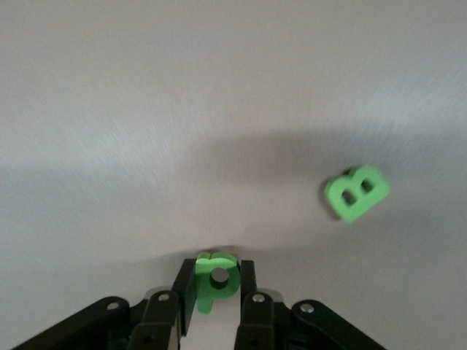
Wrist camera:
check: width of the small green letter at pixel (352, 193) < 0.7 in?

Nope.

